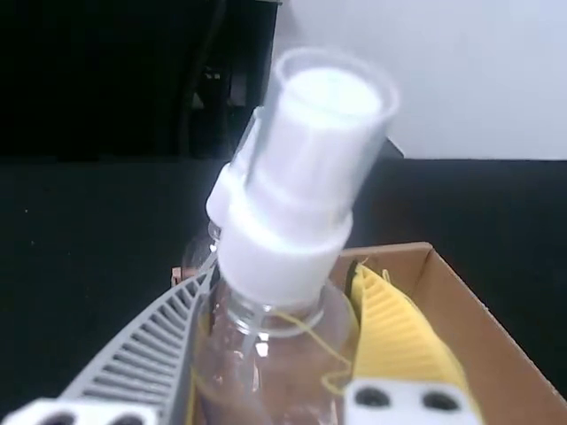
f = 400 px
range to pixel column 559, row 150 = 73.1cm.
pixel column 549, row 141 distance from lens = 74.6cm.
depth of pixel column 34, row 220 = 29.5cm.
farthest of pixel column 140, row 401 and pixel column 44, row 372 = Pixel column 44, row 372.
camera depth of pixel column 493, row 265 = 33.2cm.
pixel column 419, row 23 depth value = 104.0cm.
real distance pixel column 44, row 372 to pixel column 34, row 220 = 12.8cm.
